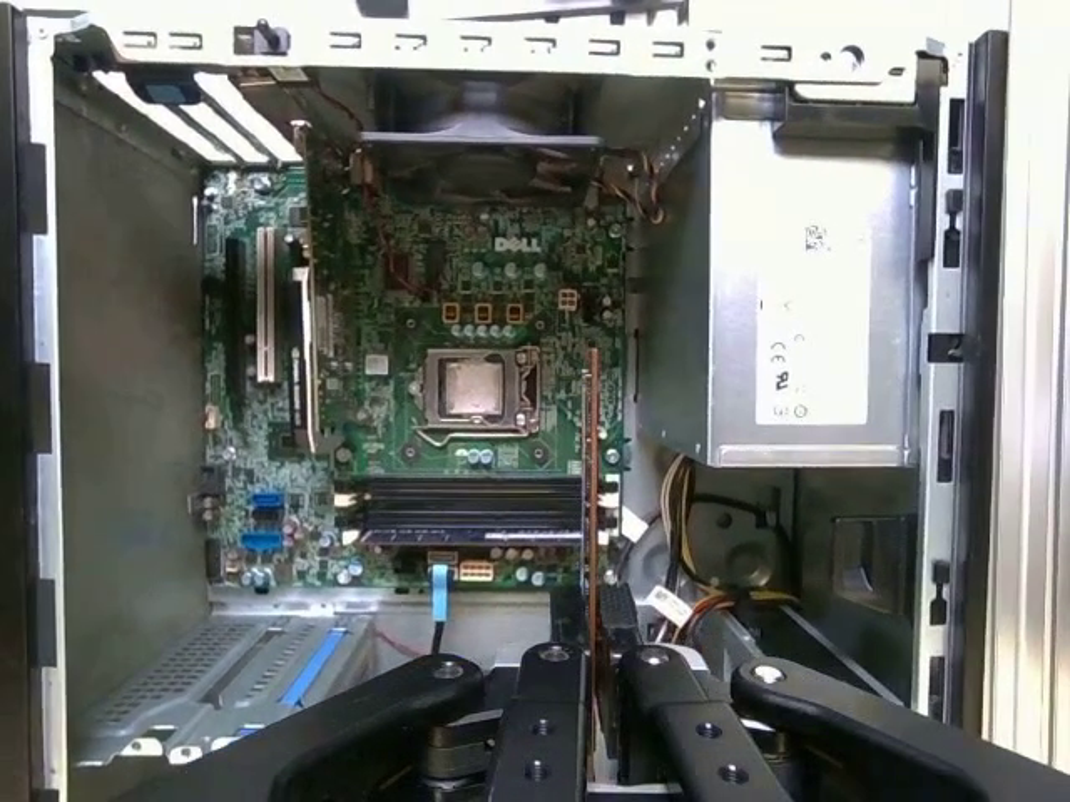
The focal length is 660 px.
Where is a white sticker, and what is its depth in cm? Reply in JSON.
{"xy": [811, 360], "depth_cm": 24.7}
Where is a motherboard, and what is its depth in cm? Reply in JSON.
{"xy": [398, 346], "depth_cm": 38.4}
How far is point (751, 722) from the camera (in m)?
0.10
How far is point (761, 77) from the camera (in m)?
0.23
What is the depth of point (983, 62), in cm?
23.1
